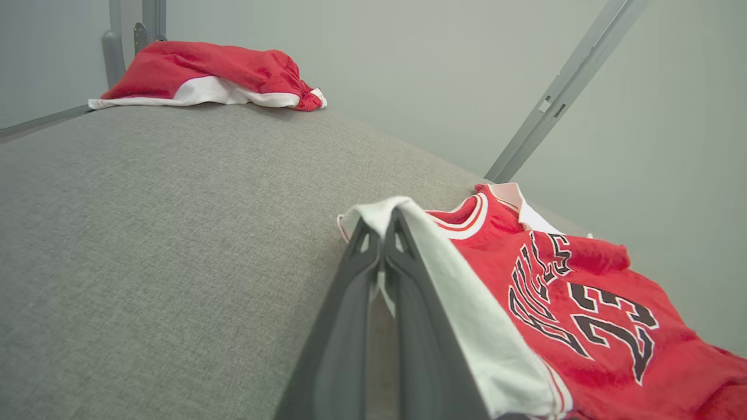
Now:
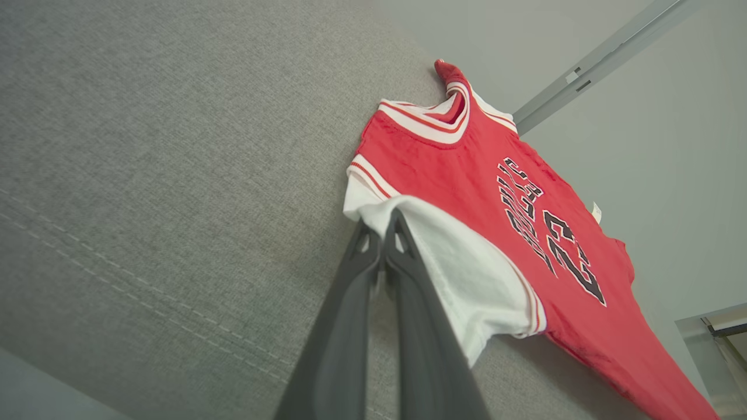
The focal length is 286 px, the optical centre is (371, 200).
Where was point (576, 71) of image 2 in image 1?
[548, 99]
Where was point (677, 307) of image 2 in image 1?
out of view
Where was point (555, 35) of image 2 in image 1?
[513, 76]
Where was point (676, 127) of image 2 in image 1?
[670, 121]
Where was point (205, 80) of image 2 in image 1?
[137, 294]
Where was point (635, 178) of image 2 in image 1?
[650, 181]
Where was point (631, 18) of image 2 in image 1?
[581, 39]
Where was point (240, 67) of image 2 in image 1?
[176, 261]
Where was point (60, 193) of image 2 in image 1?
out of view
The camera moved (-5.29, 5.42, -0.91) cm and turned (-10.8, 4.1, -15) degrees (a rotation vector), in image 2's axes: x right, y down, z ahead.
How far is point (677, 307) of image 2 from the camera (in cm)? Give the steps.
In image 1: out of view, so can't triangulate
Depth: about 95.0 cm
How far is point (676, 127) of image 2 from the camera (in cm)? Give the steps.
In image 1: (670, 121)
Lens distortion: too large to triangulate
Depth: about 63.6 cm
